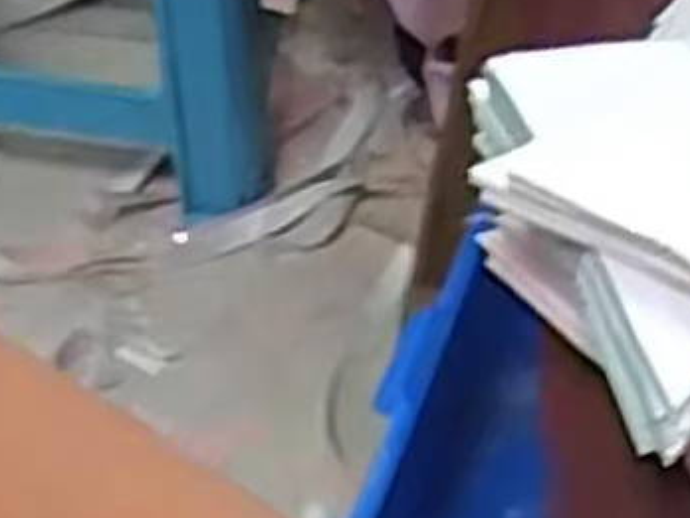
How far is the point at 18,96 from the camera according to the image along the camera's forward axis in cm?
128.8

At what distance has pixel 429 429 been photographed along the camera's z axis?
1.01 meters

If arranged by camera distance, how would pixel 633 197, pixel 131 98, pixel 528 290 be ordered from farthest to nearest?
pixel 131 98 → pixel 528 290 → pixel 633 197

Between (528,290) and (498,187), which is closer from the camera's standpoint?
(498,187)

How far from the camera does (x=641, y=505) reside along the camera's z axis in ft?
1.34

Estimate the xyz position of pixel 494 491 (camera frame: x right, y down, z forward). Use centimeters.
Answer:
(10.3, 16.0, 101.5)

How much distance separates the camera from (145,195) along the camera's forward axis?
1338 millimetres

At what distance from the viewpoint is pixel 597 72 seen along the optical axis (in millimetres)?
426

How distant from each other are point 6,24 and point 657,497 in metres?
1.15

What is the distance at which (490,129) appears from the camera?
471mm

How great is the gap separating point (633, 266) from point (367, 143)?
988 mm

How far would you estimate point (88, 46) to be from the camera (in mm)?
1483

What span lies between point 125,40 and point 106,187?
19.7cm

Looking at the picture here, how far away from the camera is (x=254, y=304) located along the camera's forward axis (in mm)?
1301

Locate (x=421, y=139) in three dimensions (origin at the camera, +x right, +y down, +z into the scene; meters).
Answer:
(0.068, -0.106, 1.337)

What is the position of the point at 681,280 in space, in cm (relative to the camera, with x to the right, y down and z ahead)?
(8.6, 0.6, 37.9)

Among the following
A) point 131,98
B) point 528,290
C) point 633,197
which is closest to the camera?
point 633,197

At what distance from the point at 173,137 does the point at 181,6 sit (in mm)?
133

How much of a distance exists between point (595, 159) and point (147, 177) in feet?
3.15

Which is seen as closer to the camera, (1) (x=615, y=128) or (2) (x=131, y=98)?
(1) (x=615, y=128)

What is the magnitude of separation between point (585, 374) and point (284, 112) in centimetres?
93.3

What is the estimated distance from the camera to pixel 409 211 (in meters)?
1.32

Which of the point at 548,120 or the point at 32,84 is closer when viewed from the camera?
the point at 548,120
